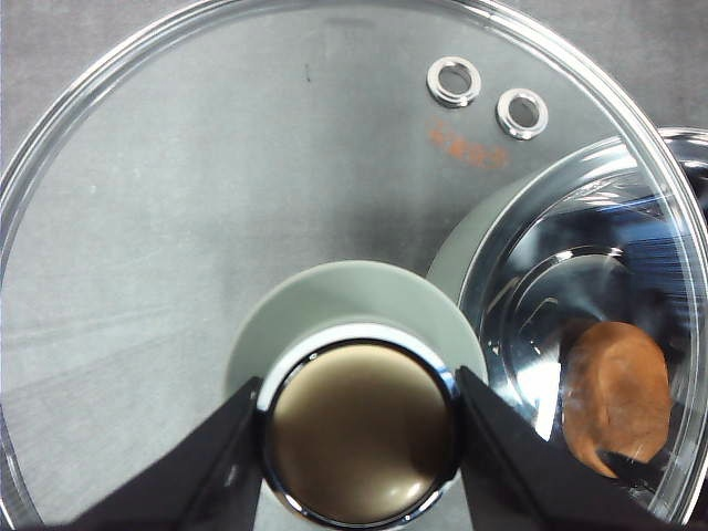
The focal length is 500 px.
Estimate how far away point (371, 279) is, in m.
0.12
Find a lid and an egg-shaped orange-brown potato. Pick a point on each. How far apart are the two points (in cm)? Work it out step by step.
Lid: pixel (251, 143), depth ≈ 40.7 cm
Egg-shaped orange-brown potato: pixel (615, 387), depth ≈ 29.5 cm
Gap across the image ≈ 29.2 cm
Depth gap = 40.7 - 29.5 = 11.2 cm
Straight-line distance = √(gap across the image² + depth gap²) = √(29.2² + 11.2²) = 31.3 cm
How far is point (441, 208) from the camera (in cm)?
40.3
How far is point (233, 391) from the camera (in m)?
0.13
